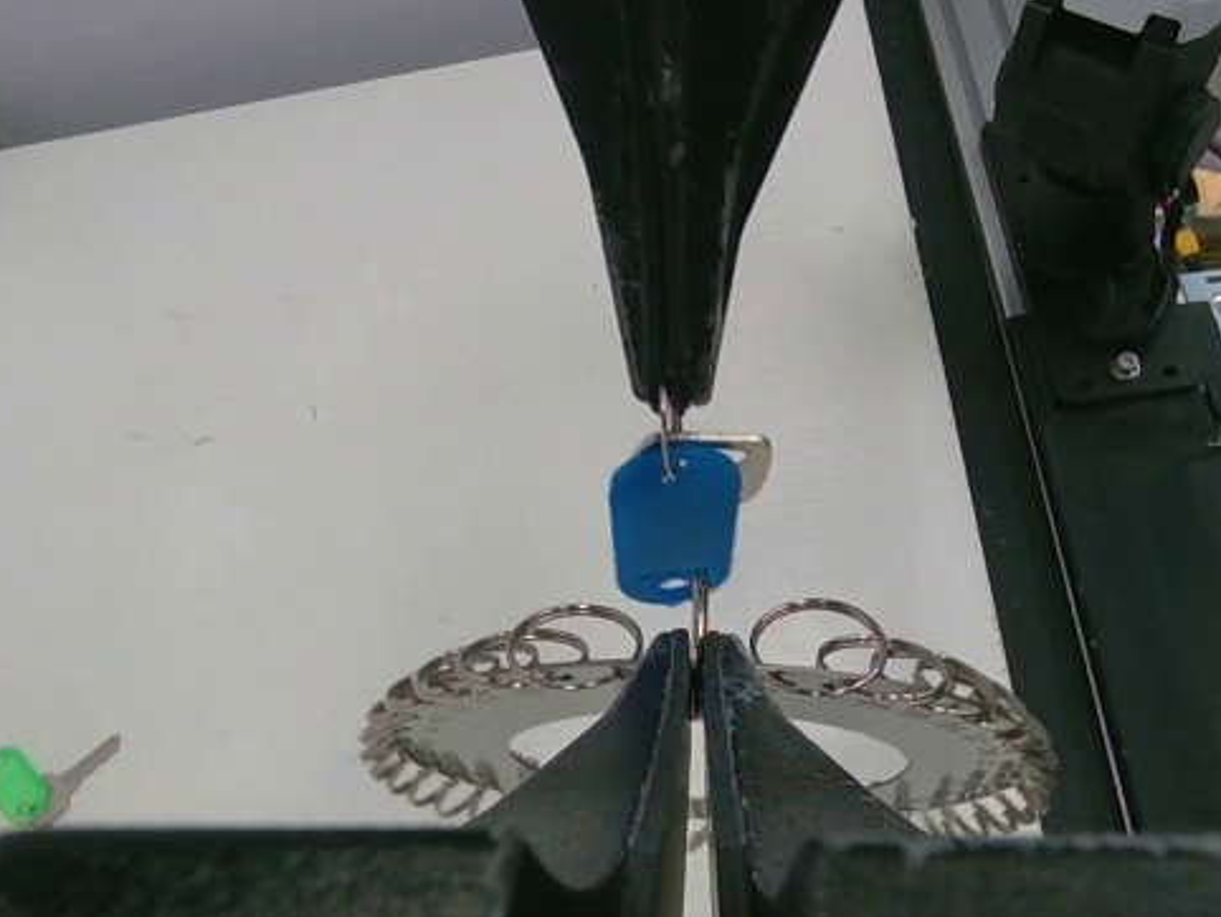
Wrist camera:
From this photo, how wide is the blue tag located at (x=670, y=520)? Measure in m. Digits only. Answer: 0.021
